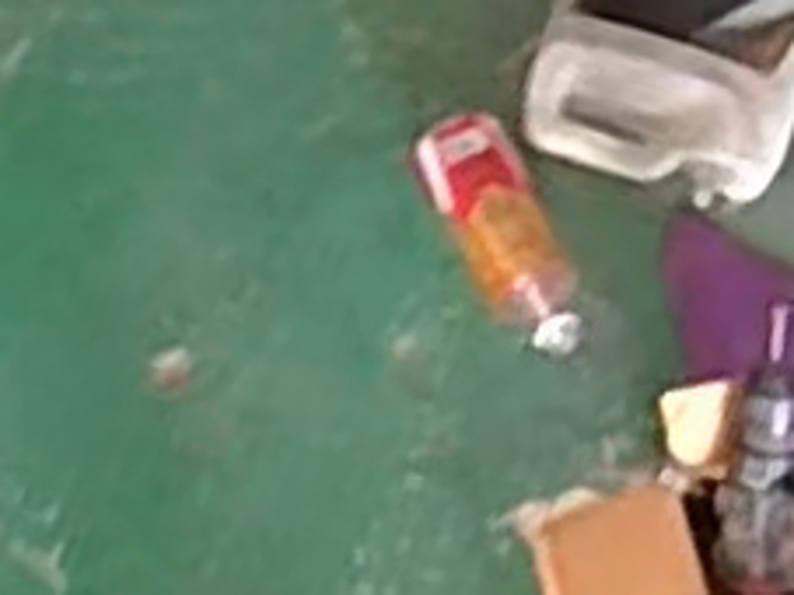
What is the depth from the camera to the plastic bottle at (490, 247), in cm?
154.8
